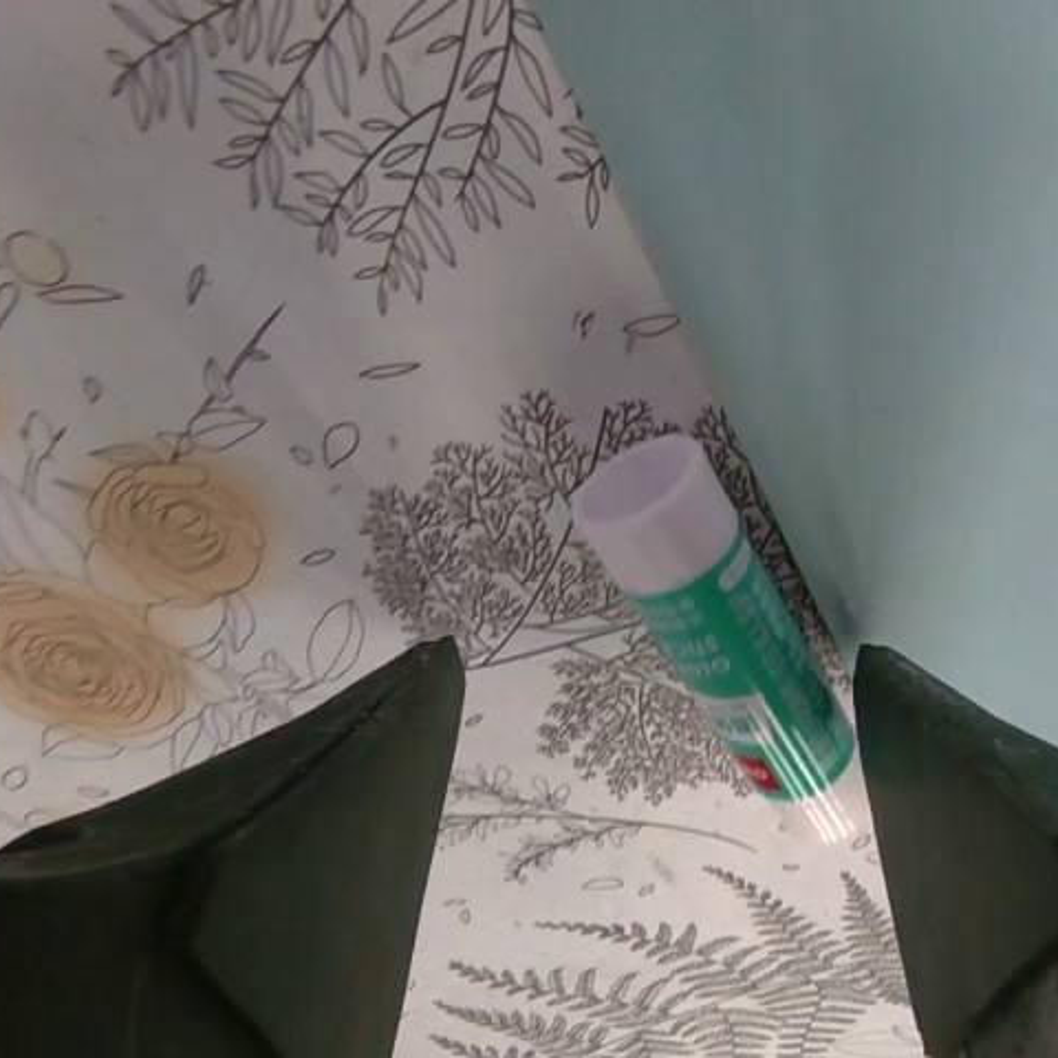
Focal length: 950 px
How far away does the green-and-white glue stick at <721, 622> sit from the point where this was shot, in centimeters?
13.0 centimeters or so.
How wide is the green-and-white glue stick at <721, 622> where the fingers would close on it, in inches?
I'd estimate 0.7 inches.
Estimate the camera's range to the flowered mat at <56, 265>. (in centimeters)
Around 12.2 centimeters.
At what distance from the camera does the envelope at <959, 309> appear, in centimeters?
Looks like 12.0 centimeters.
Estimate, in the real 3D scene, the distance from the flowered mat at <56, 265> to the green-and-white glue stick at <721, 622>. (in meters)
Close to 0.099 meters.
